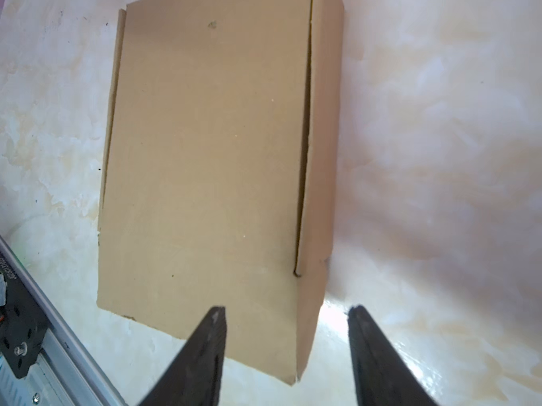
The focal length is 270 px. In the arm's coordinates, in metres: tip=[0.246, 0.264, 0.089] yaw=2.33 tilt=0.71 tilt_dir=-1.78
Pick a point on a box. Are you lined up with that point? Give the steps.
Box: at (216, 215)
Where the gripper would land, going straight down: (338, 267)
Error right in the image: about -0.053 m
Error up in the image: about 0.033 m
Image right, in the arm's axes = (cos(yaw), sin(yaw)) = (cos(2.33), sin(2.33)) = (-0.688, 0.725)
Image up, in the arm's axes = (-sin(yaw), cos(yaw)) = (-0.725, -0.688)
Move = error right * image right + error up * image up = -0.053 * (-0.688, 0.725) + 0.033 * (-0.725, -0.688) = (0.013, -0.061) m
Target = tip + move = (0.246, 0.264) + (0.013, -0.061) = (0.259, 0.203) m
Length of the move = sqrt(0.013^2 + (-0.061)^2) = 0.062 m
Lined up (within 0.02 m)? 0.062 >= 0.02, so no
